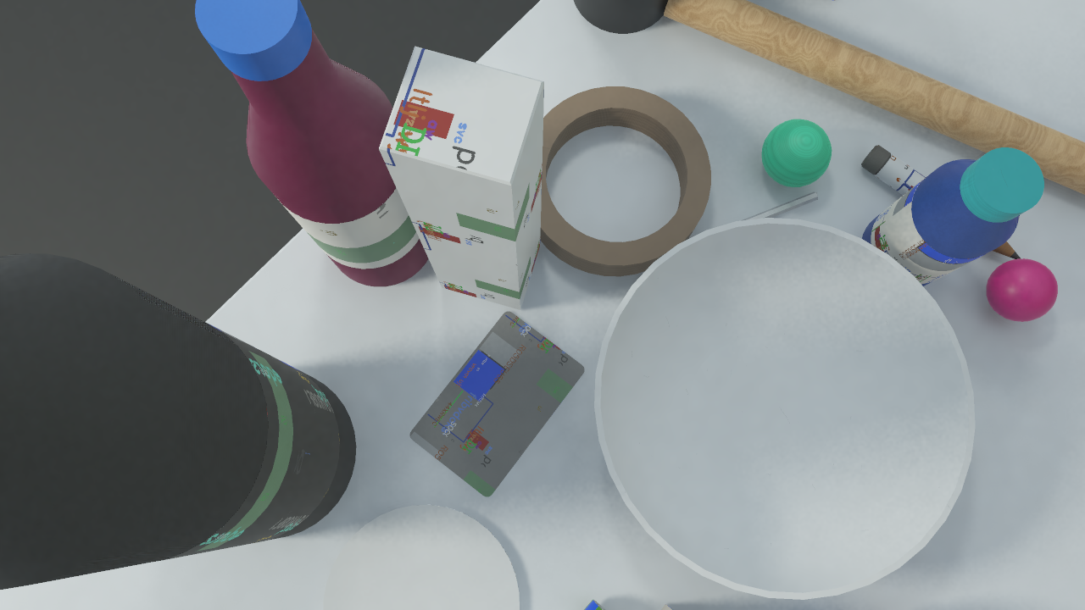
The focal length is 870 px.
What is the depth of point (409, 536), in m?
0.443
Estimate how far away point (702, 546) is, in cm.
41.7
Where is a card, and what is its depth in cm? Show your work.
Location: (497, 403)
Edge pixels: (447, 467), (546, 339)
Size in pixels = √((546 - 447)² + (467 - 339)²) = 162 px
Actual size ≈ 8.5 cm
Distance = focal length · actual size / size in pixels = 870 · 8.5 / 162 = 45.6 cm
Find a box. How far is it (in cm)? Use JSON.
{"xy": [470, 171], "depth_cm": 27.9}
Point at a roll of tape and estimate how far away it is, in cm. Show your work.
Location: (653, 125)
Edge pixels: (623, 275), (628, 87)
Size in pixels = √((628 - 623)² + (275 - 87)²) = 188 px
Actual size ≈ 10.4 cm
Distance = focal length · actual size / size in pixels = 870 · 10.4 / 188 = 48.1 cm
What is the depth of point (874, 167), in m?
0.480
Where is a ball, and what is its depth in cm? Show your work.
Location: (796, 152)
Edge pixels: (765, 169), (827, 137)
Size in pixels = √((827 - 765)² + (169 - 137)²) = 70 px
Actual size ≈ 3.6 cm
Distance = focal length · actual size / size in pixels = 870 · 3.6 / 70 = 44.7 cm
